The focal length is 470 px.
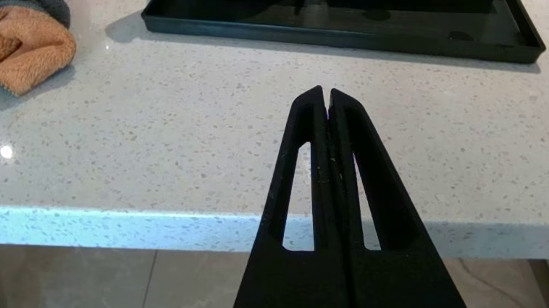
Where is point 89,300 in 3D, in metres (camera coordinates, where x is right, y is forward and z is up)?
(-0.459, 1.188, -0.363)

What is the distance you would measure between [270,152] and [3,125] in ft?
0.656

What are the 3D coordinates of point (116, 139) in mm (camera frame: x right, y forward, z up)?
(-114, 340, 11)

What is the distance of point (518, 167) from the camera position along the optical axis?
1.046 feet

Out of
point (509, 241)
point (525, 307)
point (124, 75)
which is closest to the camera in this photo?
point (509, 241)

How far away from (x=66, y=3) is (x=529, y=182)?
415 millimetres

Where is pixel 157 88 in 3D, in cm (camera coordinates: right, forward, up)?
(-9.5, 38.0, 5.4)

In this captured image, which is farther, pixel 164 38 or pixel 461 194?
pixel 164 38

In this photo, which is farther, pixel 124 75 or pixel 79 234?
pixel 124 75

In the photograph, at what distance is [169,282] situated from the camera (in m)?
1.213

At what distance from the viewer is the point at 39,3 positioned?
416mm

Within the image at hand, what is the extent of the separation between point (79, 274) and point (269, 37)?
1037 mm

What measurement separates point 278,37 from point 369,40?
0.082 metres

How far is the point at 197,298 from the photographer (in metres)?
1.183

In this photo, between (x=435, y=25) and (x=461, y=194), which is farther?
(x=435, y=25)

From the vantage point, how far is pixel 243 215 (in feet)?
0.963

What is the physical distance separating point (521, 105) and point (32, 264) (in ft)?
4.140

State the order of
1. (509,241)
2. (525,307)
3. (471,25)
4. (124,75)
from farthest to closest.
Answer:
1. (525,307)
2. (471,25)
3. (124,75)
4. (509,241)

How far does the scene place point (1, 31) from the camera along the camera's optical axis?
0.384m

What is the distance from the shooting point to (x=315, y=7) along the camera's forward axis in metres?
0.471

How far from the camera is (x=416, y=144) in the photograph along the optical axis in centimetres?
33.5

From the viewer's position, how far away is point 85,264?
1252 mm

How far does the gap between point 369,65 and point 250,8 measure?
0.143m
